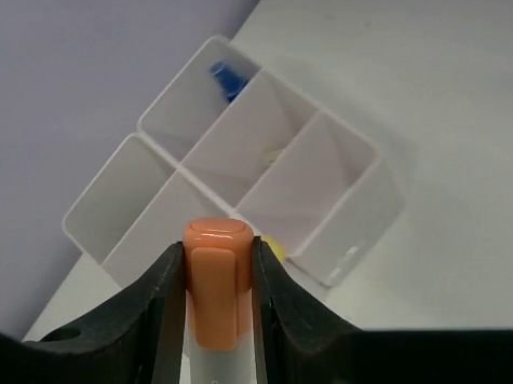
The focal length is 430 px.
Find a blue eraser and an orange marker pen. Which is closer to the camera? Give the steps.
Blue eraser: at (231, 83), depth ≈ 31.9 cm
Orange marker pen: at (217, 243), depth ≈ 13.7 cm
Depths: 13.7 < 31.9
Answer: orange marker pen
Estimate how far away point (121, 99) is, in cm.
52.4
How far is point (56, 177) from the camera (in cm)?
51.4
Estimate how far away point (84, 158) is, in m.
0.53
